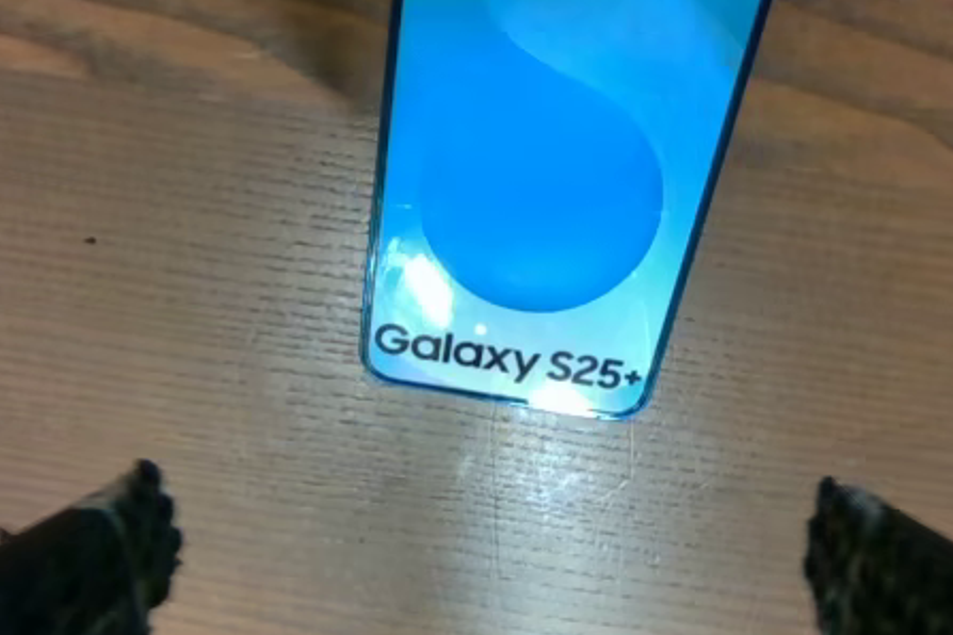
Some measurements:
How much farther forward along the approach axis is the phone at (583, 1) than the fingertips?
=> 7.8 centimeters
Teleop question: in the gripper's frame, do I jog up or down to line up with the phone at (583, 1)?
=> up
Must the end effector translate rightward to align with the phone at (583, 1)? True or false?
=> true
